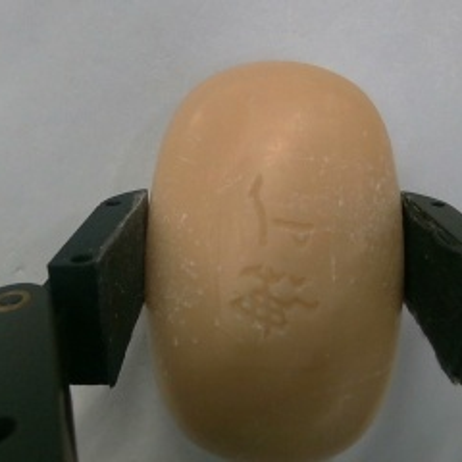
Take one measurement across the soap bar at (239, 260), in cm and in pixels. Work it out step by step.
True span ~ 5.4 cm
Edges: (147, 260), (401, 260)
Span in the image = 401 - 147 = 254 px
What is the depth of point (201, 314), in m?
0.079
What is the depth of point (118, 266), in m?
0.079
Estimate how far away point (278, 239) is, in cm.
7.7
